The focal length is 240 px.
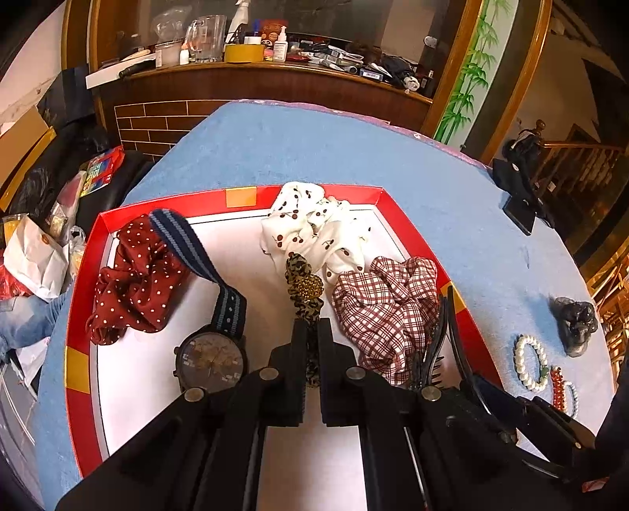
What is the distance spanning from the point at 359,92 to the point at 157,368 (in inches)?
27.05

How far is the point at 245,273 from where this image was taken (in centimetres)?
16.3

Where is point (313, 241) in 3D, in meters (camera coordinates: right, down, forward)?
(0.001, -0.013, 0.149)

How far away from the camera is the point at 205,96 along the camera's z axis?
0.51 m

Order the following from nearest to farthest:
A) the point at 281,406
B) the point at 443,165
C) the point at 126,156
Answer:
the point at 281,406
the point at 443,165
the point at 126,156

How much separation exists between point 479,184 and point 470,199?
0.11 m

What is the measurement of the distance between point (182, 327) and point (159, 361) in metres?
0.03

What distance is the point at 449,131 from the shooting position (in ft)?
2.29

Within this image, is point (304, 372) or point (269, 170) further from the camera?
point (269, 170)

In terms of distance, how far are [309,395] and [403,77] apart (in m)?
0.69

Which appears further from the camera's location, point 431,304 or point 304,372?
point 431,304

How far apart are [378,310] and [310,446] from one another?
8.9 centimetres

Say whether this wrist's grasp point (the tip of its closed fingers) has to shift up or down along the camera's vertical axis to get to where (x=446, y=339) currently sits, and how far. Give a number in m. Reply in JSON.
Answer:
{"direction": "down", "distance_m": 0.026}

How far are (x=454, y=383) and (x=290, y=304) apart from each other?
13.8cm

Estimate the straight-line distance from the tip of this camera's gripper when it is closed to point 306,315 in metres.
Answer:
0.009

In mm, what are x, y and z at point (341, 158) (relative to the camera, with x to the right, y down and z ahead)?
(39, -144, 308)

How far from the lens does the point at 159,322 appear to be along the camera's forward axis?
0.380 ft

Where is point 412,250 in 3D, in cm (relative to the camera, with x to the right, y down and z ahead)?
(8.8, -1.1, 20.1)

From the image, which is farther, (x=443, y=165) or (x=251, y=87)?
(x=251, y=87)

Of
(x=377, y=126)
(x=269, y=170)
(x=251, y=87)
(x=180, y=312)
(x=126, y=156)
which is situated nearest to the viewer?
(x=180, y=312)

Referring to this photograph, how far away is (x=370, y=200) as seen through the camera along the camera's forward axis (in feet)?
0.76

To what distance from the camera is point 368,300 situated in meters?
0.14

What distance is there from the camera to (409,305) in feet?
0.45

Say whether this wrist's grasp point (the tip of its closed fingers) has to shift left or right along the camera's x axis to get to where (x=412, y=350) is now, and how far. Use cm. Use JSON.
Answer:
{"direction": "right", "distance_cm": 5.8}

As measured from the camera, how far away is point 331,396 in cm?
7.2

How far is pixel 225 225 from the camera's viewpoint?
0.608 ft

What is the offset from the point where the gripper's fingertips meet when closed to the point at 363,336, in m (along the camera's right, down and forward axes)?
(0.029, 0.007, 0.001)
